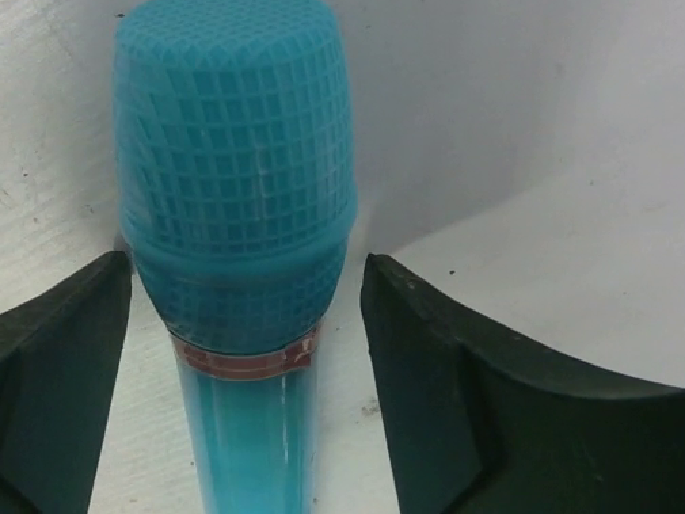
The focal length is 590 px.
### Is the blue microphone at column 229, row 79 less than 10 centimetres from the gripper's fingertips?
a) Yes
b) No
a

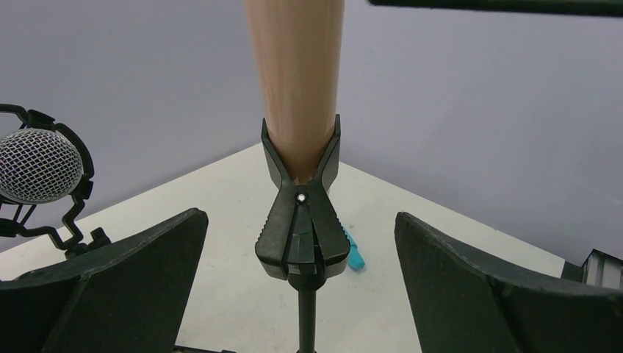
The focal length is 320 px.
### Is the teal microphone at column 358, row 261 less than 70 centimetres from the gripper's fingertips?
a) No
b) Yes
b

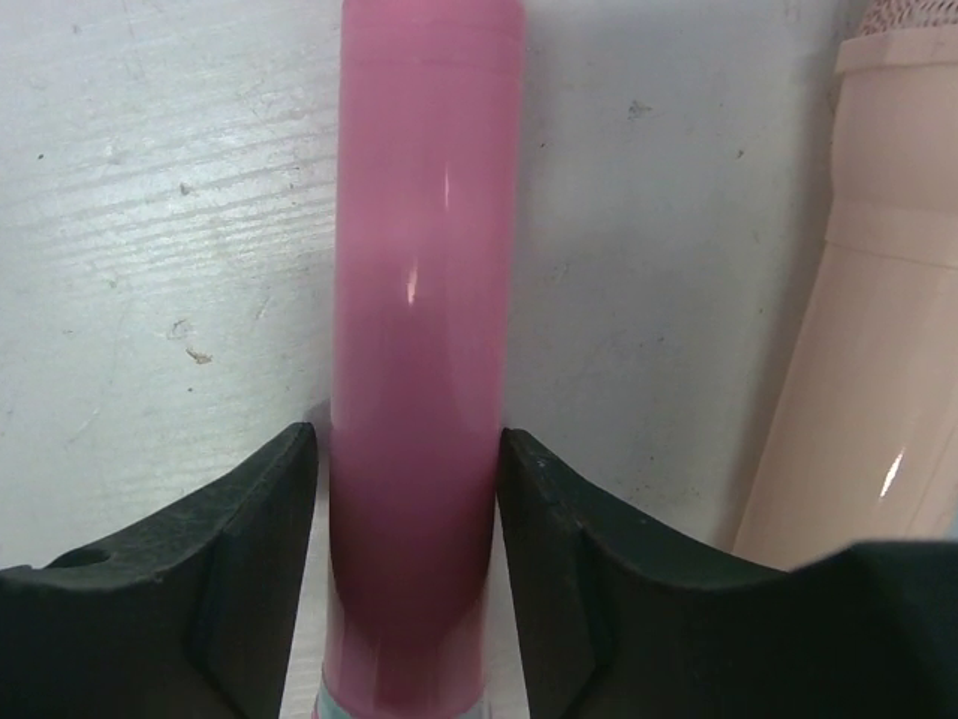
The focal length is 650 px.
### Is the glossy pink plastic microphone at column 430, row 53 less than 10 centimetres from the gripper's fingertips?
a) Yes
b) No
a

